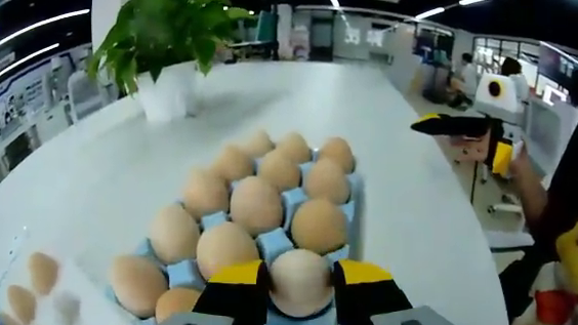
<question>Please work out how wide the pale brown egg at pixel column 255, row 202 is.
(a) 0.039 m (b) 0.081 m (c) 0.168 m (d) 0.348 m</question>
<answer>a</answer>
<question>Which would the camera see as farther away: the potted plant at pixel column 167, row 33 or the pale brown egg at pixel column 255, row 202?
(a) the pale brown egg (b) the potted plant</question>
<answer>b</answer>
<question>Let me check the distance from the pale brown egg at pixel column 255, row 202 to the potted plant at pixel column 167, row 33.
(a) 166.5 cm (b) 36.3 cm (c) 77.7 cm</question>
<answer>b</answer>
